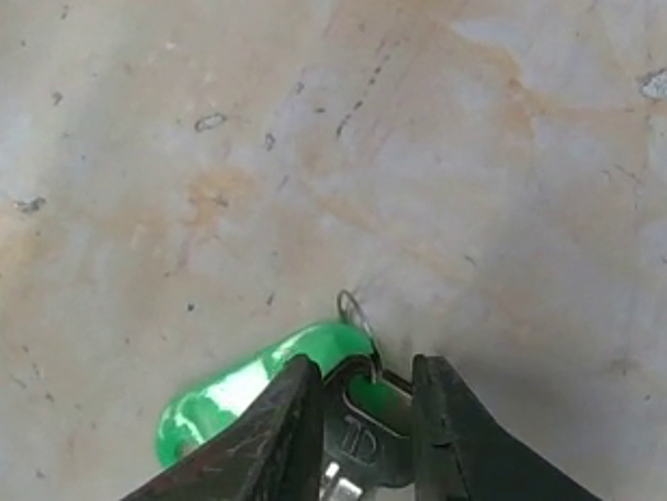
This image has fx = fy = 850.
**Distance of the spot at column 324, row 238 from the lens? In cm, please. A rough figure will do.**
16 cm

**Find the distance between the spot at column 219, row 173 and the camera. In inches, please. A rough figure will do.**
7 in

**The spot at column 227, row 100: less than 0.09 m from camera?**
no

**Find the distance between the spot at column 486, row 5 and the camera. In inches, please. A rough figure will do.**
6 in

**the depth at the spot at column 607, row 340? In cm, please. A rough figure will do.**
15 cm

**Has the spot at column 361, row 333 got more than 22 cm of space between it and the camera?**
no

